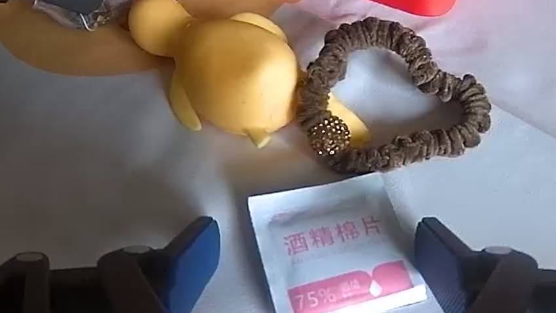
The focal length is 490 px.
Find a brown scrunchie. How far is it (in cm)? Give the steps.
Pixel: (328, 134)
Edges: (374, 17), (404, 164)
Span in pixels = sqrt((404 - 374)**2 + (164 - 17)**2) = 150 px
Actual span ~ 5.8 cm
Depth = focal length * actual span / span in pixels = 490 * 5.8 / 150 = 18.9 cm
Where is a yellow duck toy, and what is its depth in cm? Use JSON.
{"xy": [237, 75], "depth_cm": 16.7}
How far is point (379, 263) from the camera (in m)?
0.154
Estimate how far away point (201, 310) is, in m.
0.144
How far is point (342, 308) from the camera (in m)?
0.145
